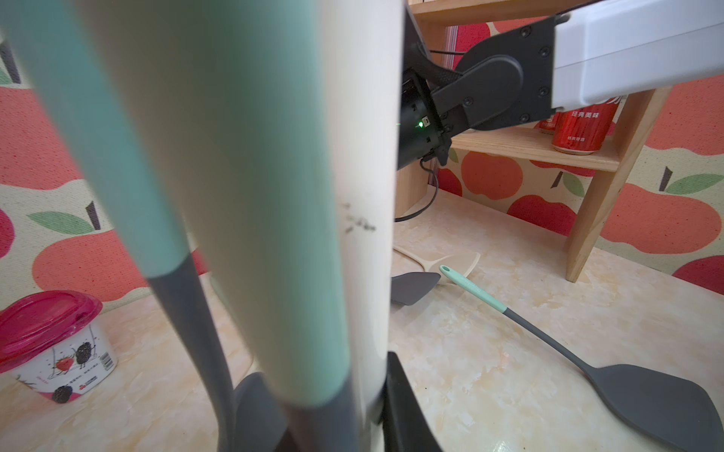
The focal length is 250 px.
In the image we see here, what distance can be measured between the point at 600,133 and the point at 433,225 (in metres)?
0.345

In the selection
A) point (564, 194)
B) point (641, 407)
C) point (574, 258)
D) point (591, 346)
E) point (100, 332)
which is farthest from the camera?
point (564, 194)

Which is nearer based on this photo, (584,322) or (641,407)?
(641,407)

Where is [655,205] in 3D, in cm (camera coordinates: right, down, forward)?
(60.5, -2.9, 51.1)

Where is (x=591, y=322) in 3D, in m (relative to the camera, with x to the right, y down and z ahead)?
(0.367, 0.149, 0.396)

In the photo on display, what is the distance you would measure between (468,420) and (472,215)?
19.37 inches

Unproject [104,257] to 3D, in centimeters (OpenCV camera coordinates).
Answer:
(-42.2, 5.7, 42.1)

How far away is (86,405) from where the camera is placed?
0.310m

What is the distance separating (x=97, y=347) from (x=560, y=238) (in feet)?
2.795

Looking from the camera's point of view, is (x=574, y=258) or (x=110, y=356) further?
(x=574, y=258)

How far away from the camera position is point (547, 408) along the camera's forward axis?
11.73 inches

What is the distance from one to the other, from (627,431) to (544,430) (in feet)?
0.293

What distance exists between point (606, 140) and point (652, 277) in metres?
0.263

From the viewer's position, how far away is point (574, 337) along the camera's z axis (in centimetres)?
37.5

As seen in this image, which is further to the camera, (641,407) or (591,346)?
(591,346)

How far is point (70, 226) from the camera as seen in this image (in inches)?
15.14

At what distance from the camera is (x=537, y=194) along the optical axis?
677 millimetres

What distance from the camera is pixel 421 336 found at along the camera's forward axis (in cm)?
38.1

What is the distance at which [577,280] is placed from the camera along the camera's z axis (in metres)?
0.474

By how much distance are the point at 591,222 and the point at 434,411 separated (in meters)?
0.394

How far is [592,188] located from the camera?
49.8 cm

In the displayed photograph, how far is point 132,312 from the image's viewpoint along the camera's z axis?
42.7 cm

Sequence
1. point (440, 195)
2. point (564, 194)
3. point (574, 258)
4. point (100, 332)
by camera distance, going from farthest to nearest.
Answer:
point (440, 195)
point (564, 194)
point (574, 258)
point (100, 332)
